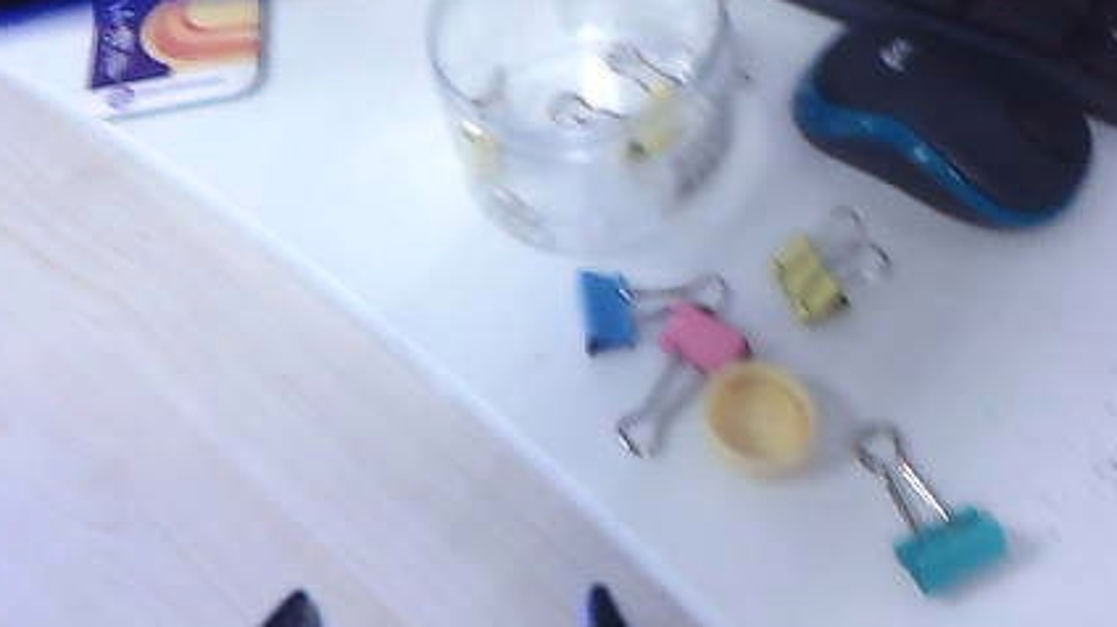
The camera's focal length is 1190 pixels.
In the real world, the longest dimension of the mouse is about 0.093 m.
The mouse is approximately 0.054 m in width.
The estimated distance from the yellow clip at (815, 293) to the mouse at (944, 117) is 0.070 m.
